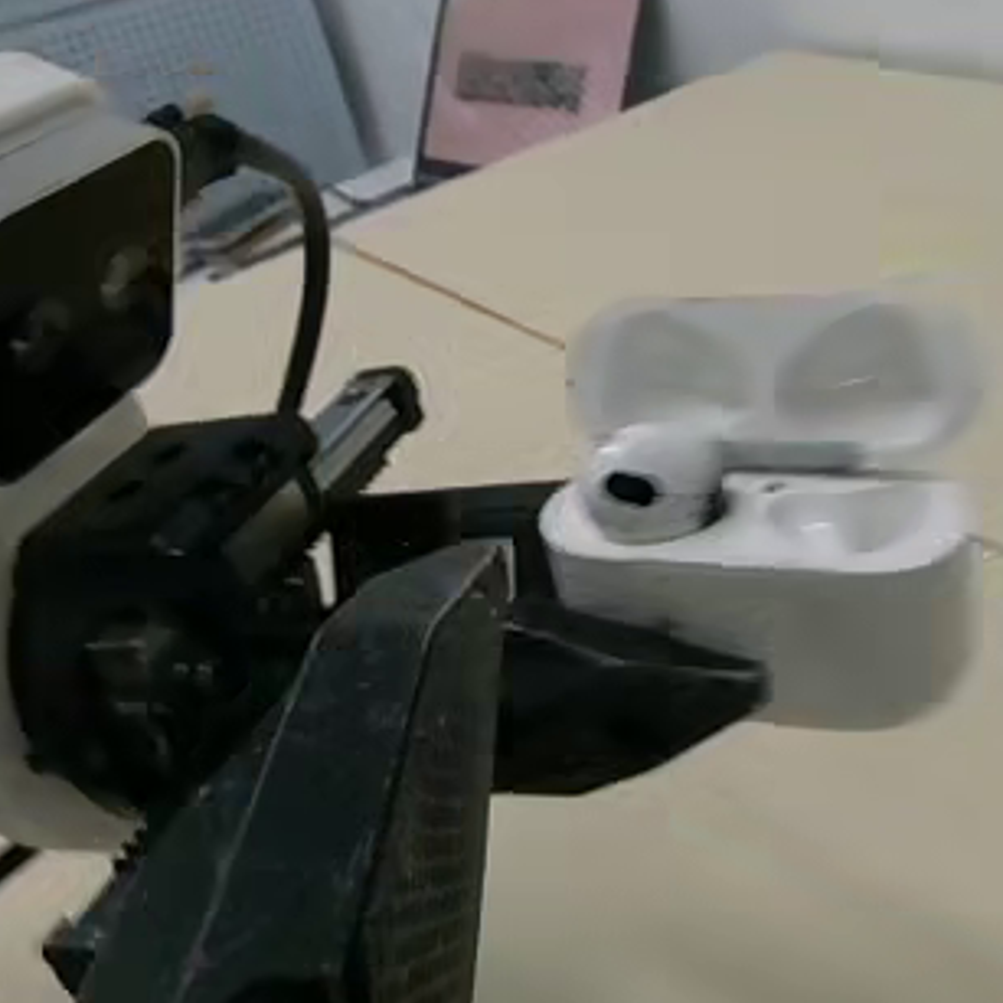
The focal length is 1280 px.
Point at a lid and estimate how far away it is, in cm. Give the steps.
Location: (811, 377)
Edge pixels: (772, 299), (779, 465)
Span in pixels = √((779 - 772)² + (465 - 299)²) = 166 px
True span ≈ 2.0 cm
Depth = focal length × true span / span in pixels = 1280 × 2.0 / 166 = 15.4 cm
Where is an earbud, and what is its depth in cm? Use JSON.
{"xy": [651, 488], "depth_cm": 15.4}
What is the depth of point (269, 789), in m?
0.067
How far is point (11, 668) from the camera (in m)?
0.186
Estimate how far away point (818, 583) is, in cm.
14.0
